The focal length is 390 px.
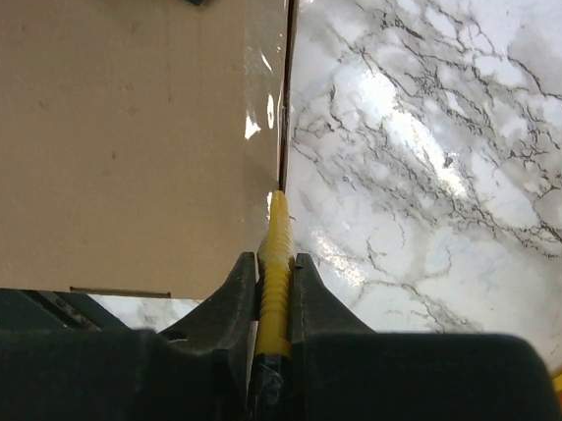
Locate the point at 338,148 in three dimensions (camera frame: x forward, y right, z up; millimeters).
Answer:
(256, 38, 41)

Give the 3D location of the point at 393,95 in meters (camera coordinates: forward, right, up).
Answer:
(0.241, 0.071, 0.073)

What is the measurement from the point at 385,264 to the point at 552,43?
0.178 m

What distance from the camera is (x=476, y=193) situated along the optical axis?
0.265 m

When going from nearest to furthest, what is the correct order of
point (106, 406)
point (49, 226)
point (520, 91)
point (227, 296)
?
point (106, 406) → point (227, 296) → point (49, 226) → point (520, 91)

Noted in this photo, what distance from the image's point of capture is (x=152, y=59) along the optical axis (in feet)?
0.587

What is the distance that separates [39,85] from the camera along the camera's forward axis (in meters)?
0.187

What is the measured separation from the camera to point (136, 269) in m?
0.224

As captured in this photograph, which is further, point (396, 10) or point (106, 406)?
point (396, 10)

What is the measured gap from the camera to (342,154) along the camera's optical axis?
0.844 feet

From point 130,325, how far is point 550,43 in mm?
361

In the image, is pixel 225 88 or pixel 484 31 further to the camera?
pixel 484 31

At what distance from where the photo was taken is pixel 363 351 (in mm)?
40

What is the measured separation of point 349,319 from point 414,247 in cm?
21.4

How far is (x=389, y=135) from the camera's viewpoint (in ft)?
0.824

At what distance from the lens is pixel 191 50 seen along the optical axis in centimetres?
17.7

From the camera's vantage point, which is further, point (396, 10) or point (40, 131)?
point (396, 10)

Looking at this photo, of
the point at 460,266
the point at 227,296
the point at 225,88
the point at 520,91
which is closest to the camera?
the point at 227,296

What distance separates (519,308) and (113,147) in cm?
31.6

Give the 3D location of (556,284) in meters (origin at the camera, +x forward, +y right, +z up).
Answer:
(0.291, 0.216, -0.058)

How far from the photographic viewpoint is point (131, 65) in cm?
18.0

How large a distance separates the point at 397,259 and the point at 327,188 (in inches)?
3.09

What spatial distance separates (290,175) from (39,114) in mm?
146
